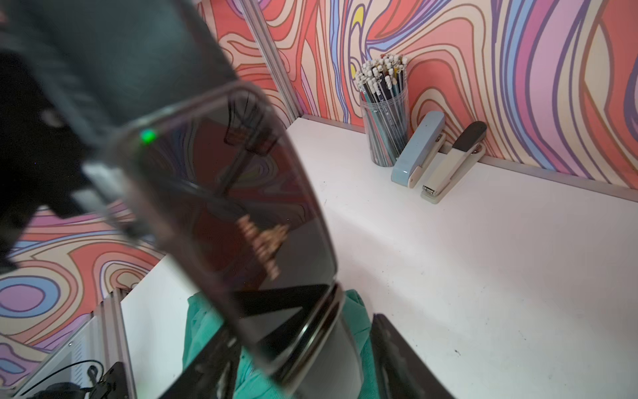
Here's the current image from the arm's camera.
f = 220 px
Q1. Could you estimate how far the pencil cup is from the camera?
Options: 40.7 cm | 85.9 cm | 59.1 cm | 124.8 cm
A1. 40.7 cm

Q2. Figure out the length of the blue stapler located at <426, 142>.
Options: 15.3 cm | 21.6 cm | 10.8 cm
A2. 15.3 cm

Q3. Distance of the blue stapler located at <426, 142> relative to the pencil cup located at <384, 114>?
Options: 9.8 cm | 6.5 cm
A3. 9.8 cm

